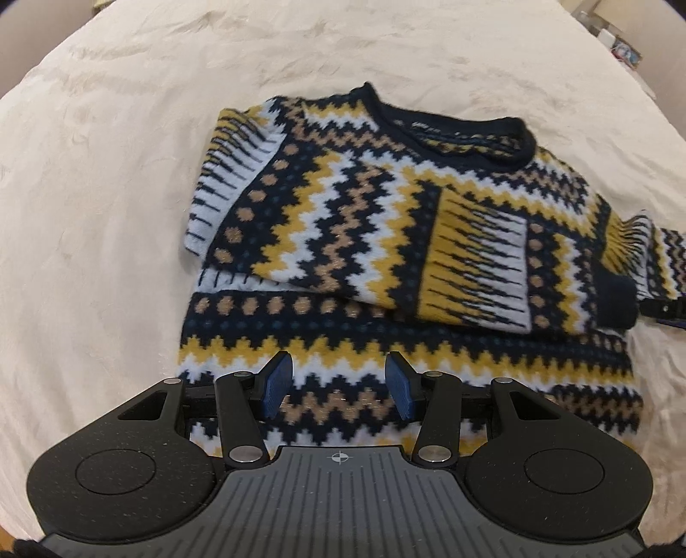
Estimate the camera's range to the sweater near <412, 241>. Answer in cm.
Around 22.6 centimetres
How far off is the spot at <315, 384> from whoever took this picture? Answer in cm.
Around 18.4 centimetres
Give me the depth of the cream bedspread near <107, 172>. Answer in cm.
Around 23.2 centimetres
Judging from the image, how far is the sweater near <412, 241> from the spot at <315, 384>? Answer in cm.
Around 12.1 centimetres
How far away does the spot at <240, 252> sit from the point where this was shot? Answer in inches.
Around 8.4 inches
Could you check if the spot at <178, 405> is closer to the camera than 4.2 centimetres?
No
